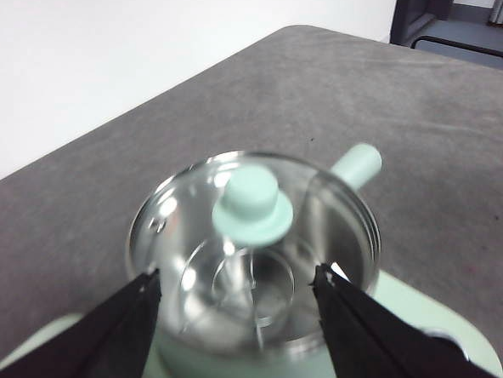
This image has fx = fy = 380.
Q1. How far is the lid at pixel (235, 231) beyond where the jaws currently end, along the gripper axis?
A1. Still 3.9 in.

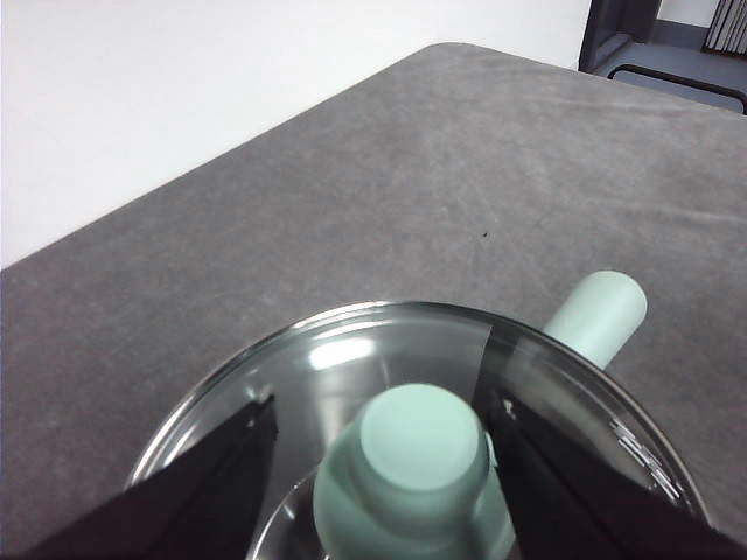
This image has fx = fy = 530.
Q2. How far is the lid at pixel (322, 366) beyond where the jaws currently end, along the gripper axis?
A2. Still 2.7 in.

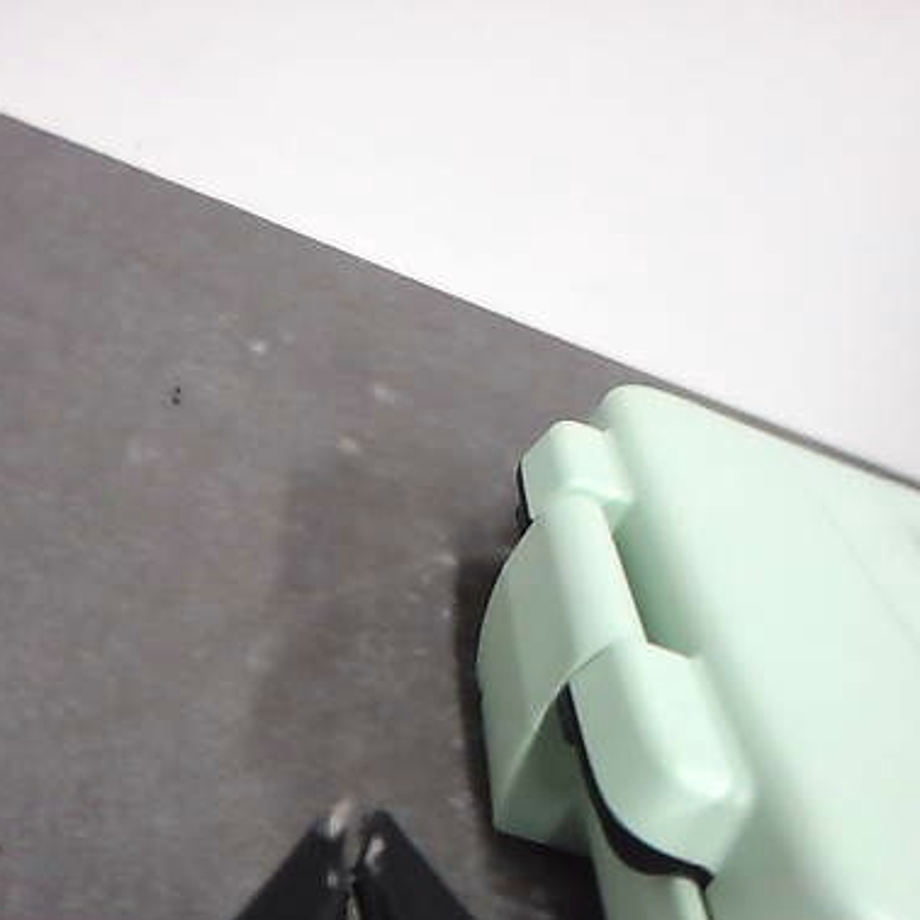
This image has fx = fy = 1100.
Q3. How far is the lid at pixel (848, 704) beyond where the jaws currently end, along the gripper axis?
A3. Still 5.1 in.

